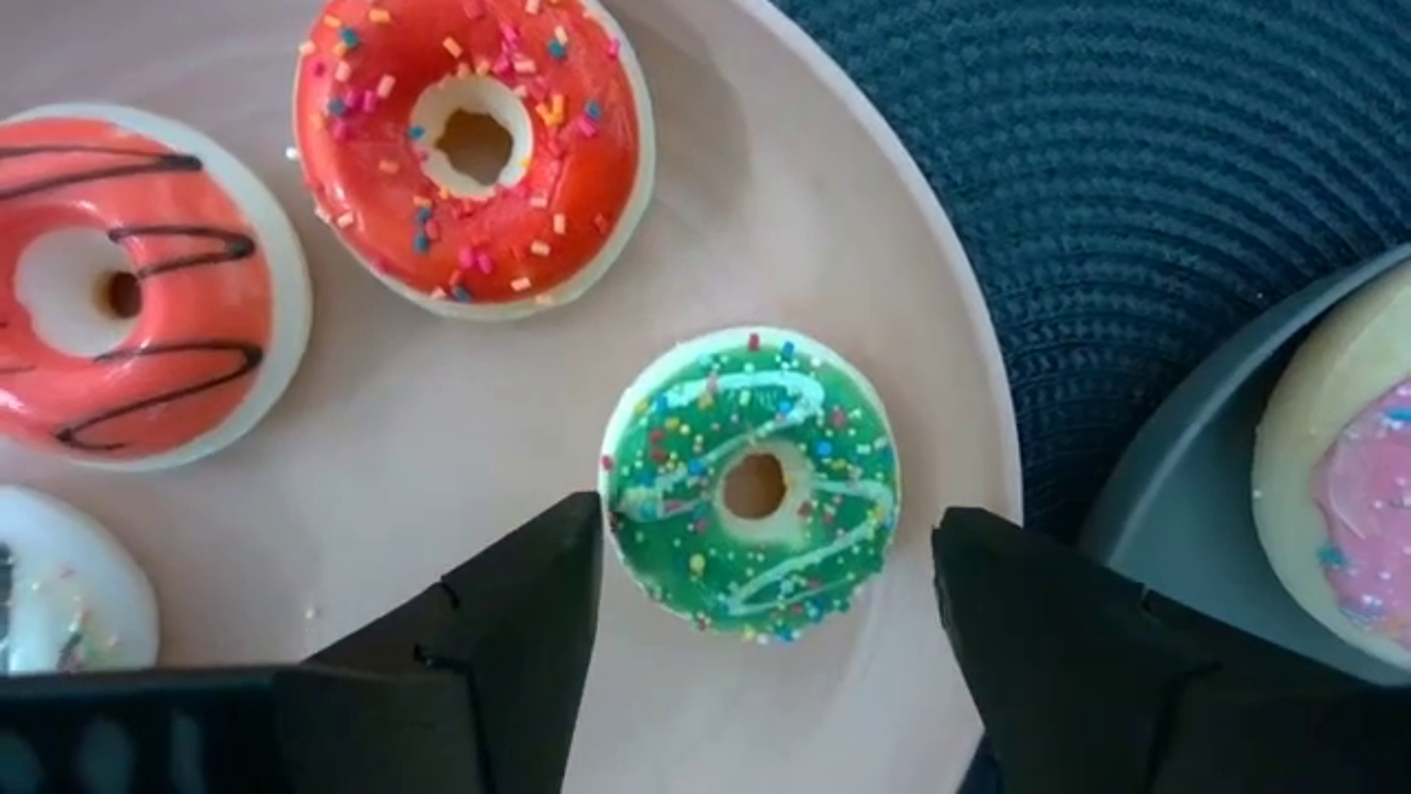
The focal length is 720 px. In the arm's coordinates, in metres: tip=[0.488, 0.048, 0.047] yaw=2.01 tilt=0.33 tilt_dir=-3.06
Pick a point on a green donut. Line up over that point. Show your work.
Green donut: pixel (752, 484)
Where the gripper would land: (773, 524)
Offset right in the picture ≈ -0.002 m
Offset up in the picture ≈ 0.005 m
Picture right, in the arm's axes = (cos(yaw), sin(yaw)) = (cos(2.01), sin(2.01)) = (-0.425, 0.905)
Picture up, in the arm's axes = (-sin(yaw), cos(yaw)) = (-0.905, -0.425)
Move = offset right * picture right + offset up * picture up = -0.002 * (-0.425, 0.905) + 0.005 * (-0.905, -0.425) = (-0.004, -0.004) m
Goal = tip + move = (0.488, 0.048) + (-0.004, -0.004) = (0.484, 0.044) m
Length of the move = sqrt((-0.004)^2 + (-0.004)^2) = 0.006 m
Lined up before moving (within 0.02 m)? 0.006 < 0.02, so yes
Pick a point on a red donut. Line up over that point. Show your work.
Red donut: pixel (470, 146)
Where the gripper would land: (773, 524)
Offset right in the picture ≈ -0.044 m
Offset up in the picture ≈ 0.055 m
Picture right, in the arm's axes = (cos(yaw), sin(yaw)) = (cos(2.01), sin(2.01)) = (-0.425, 0.905)
Picture up, in the arm's axes = (-sin(yaw), cos(yaw)) = (-0.905, -0.425)
Move = offset right * picture right + offset up * picture up = -0.044 * (-0.425, 0.905) + 0.055 * (-0.905, -0.425) = (-0.031, -0.063) m
Goal = tip + move = (0.488, 0.048) + (-0.031, -0.063) = (0.457, -0.015) m
Length of the move = sqrt((-0.031)^2 + (-0.063)^2) = 0.070 m
Lined up before moving (within 0.02 m)? 0.070 >= 0.02, so no
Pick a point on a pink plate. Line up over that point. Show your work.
Pink plate: pixel (885, 287)
Where the gripper would land: (773, 524)
Offset right in the picture ≈ 0.017 m
Offset up in the picture ≈ 0.037 m
Picture right, in the arm's axes = (cos(yaw), sin(yaw)) = (cos(2.01), sin(2.01)) = (-0.425, 0.905)
Picture up, in the arm's axes = (-sin(yaw), cos(yaw)) = (-0.905, -0.425)
Move = offset right * picture right + offset up * picture up = 0.017 * (-0.425, 0.905) + 0.037 * (-0.905, -0.425) = (-0.041, 0.000) m
Goal = tip + move = (0.488, 0.048) + (-0.041, 0.000) = (0.447, 0.048) m
Length of the move = sqrt((-0.041)^2 + 0.000^2) = 0.041 m
Lined up before moving (within 0.02 m)? 0.041 >= 0.02, so no
